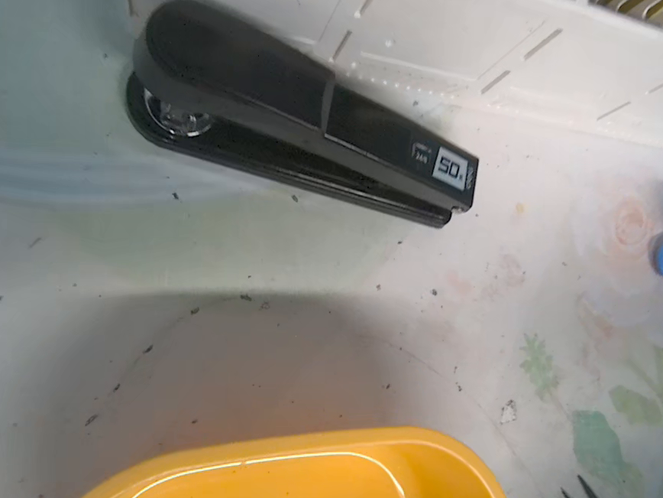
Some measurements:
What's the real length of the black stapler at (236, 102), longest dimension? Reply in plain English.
It's about 14.5 cm long.

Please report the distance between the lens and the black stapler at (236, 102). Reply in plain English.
17.7 cm from the camera.

